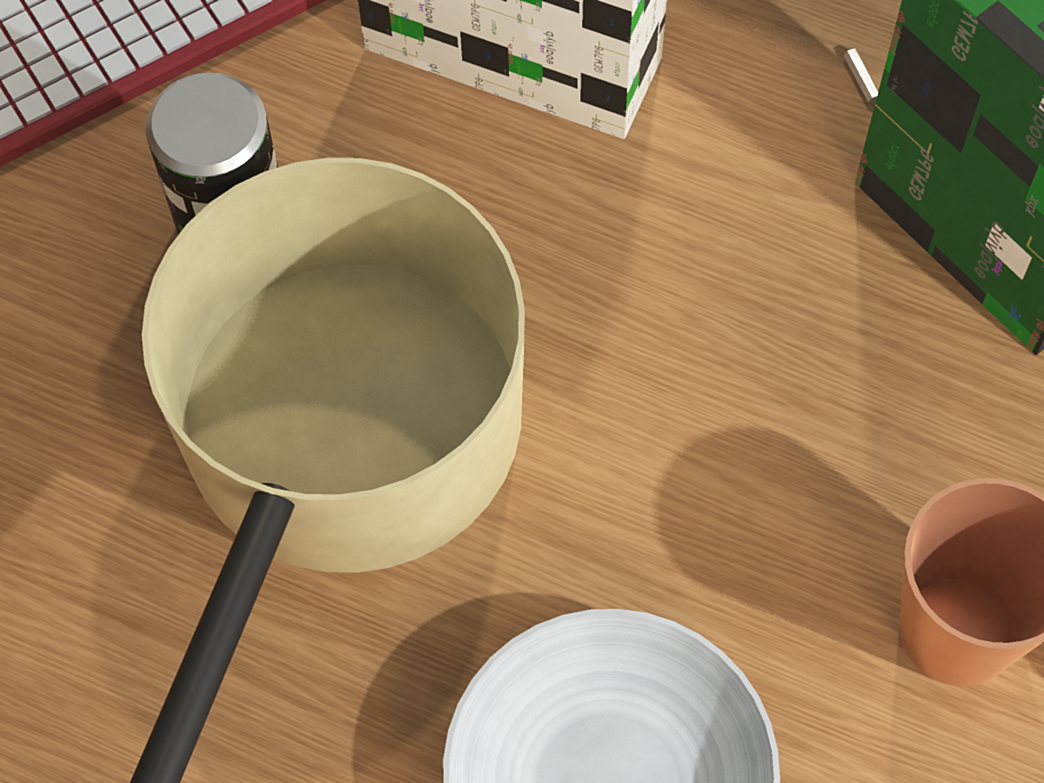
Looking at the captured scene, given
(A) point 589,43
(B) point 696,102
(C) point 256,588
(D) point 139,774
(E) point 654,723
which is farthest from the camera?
(B) point 696,102

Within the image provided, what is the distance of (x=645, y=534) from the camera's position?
117.8 centimetres

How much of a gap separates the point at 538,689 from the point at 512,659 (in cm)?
2.5

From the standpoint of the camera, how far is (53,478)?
1.196 meters

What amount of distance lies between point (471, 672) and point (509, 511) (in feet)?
0.315

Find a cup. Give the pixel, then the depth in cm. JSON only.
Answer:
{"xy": [973, 580], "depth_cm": 115.9}

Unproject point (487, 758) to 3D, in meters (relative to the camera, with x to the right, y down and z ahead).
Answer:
(-0.018, 0.192, 1.110)

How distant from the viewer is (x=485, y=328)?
1.228 meters

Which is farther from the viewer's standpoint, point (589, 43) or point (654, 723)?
point (589, 43)

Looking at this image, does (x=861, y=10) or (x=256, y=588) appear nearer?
(x=256, y=588)

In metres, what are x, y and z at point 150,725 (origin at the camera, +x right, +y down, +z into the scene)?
(-0.199, 0.179, 1.136)

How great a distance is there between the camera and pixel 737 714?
43.63 inches

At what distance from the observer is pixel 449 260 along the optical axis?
1206 mm

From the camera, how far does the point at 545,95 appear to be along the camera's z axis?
127.6cm

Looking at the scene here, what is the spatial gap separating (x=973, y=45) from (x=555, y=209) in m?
0.292

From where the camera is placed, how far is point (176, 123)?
115.0cm

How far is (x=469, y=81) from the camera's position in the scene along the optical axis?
1.297 m

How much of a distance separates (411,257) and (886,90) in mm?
285
